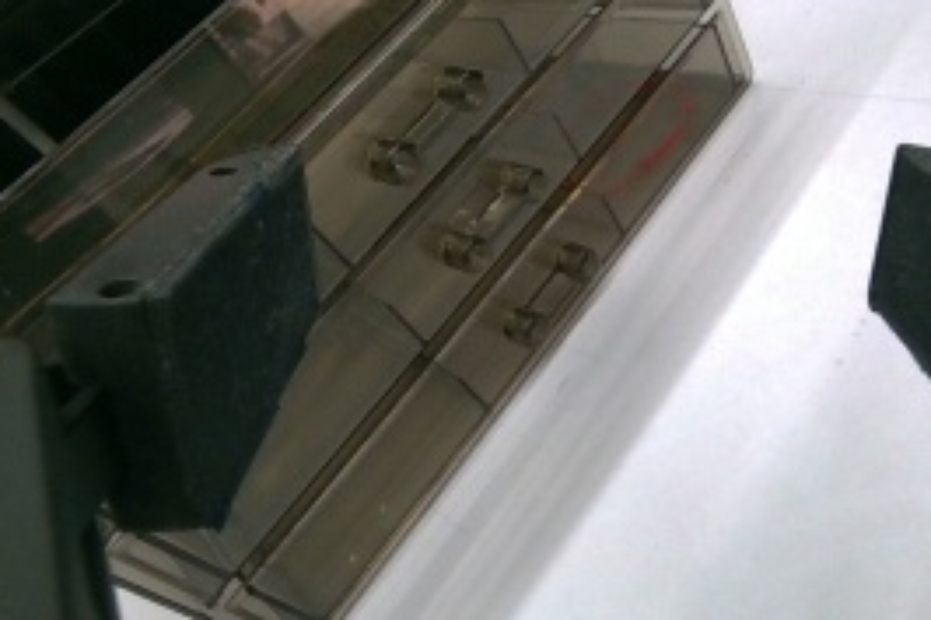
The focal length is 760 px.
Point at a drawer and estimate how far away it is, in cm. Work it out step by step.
Position in the image: (327, 555)
Opposite edges: (289, 602), (464, 388)
Apparent size = √((464 − 289)² + (602 − 388)²) = 276 px
Physical size ≈ 6.9 cm
Depth = focal length × physical size / apparent size = 760 × 6.9 / 276 = 19.0 cm
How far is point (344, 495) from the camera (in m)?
0.196
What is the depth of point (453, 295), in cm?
20.5
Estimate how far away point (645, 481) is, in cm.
19.0
